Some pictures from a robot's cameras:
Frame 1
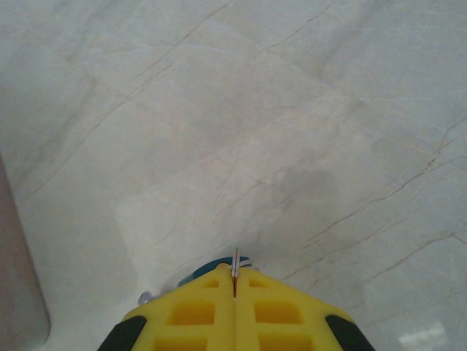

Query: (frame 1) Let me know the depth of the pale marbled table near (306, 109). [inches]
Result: 5.2 inches
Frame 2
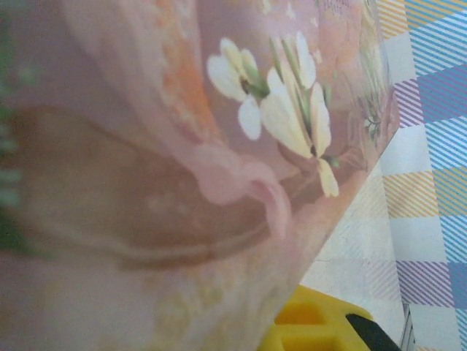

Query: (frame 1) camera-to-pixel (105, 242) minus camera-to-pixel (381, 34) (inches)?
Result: 1.0 inches
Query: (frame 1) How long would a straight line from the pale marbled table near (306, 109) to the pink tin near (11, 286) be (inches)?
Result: 7.4 inches
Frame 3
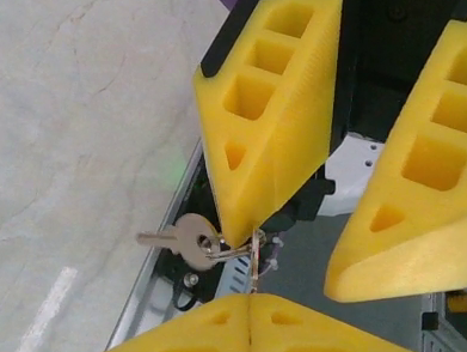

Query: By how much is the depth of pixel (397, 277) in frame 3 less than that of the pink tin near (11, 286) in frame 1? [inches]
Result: 2.9 inches
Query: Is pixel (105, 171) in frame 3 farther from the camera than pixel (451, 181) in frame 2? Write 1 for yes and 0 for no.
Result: 0
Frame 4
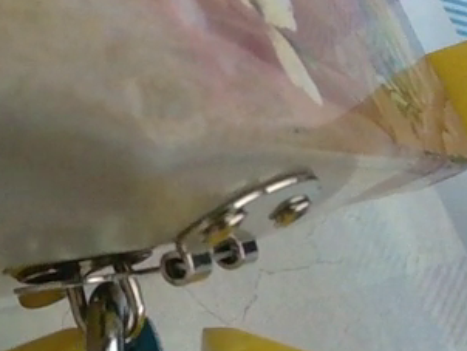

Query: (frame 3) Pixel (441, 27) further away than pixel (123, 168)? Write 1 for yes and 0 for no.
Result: 0
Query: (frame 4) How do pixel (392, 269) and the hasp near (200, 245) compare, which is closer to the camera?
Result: The hasp near (200, 245)
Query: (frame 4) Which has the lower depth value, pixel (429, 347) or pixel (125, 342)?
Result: Pixel (125, 342)
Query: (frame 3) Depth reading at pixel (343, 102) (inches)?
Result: 5.8 inches
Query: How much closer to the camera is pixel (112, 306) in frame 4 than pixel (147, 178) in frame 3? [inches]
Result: 14.9 inches
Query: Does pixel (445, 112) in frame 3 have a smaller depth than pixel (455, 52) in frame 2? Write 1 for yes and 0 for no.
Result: 1
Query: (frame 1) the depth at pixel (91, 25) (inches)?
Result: 6.4 inches
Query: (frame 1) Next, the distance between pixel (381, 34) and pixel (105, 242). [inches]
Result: 6.6 inches
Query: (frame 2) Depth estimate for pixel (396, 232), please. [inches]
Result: 23.0 inches
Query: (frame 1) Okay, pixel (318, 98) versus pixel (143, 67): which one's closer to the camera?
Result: Pixel (318, 98)
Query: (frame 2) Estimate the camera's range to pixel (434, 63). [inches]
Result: 20.4 inches
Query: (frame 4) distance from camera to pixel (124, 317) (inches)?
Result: 3.2 inches
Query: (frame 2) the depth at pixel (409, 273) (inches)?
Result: 22.7 inches
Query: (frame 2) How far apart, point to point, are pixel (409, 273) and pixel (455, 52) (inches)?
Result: 16.7 inches
